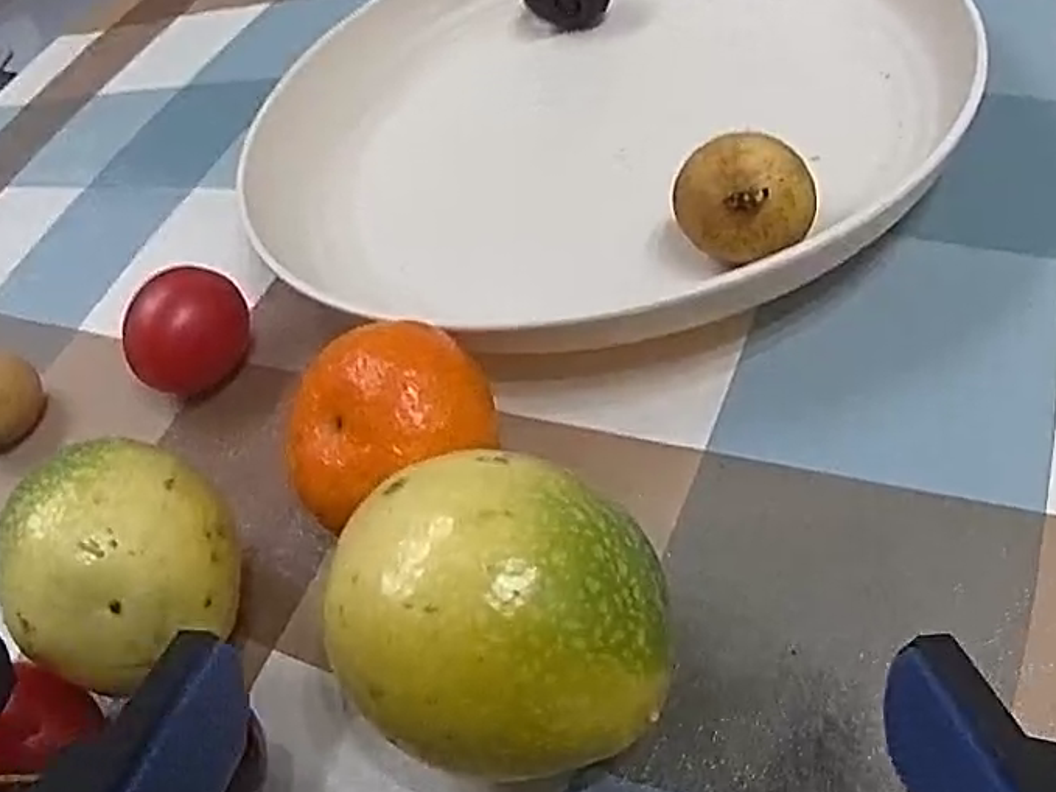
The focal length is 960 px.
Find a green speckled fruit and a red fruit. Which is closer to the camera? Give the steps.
Green speckled fruit: pixel (496, 606), depth ≈ 11.8 cm
Red fruit: pixel (185, 332), depth ≈ 21.0 cm
Compare the depths: 11.8 < 21.0
Closer to the camera: green speckled fruit
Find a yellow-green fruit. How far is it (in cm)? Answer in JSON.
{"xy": [115, 550], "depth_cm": 14.4}
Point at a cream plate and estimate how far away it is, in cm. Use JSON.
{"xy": [453, 164], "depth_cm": 25.8}
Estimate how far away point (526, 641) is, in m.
0.117
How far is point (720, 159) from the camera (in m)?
0.187
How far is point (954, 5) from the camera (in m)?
0.213
